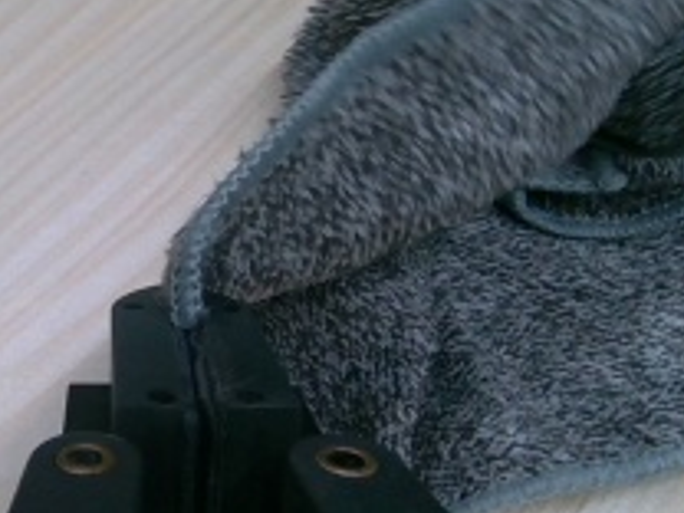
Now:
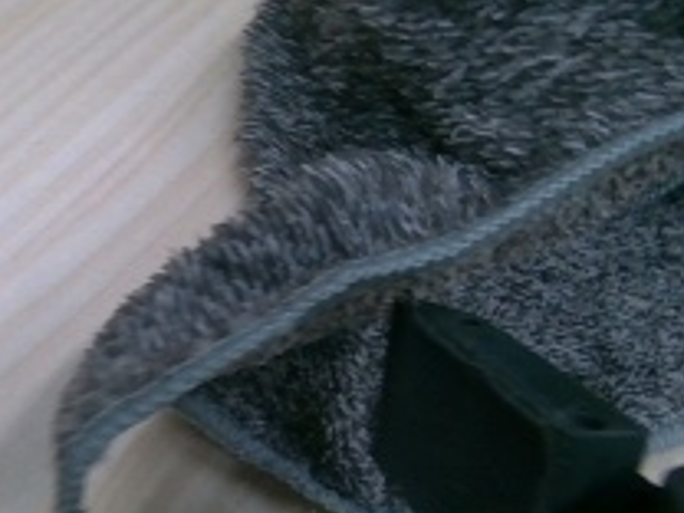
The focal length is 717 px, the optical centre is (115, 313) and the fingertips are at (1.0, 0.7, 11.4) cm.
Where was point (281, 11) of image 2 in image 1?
[320, 37]
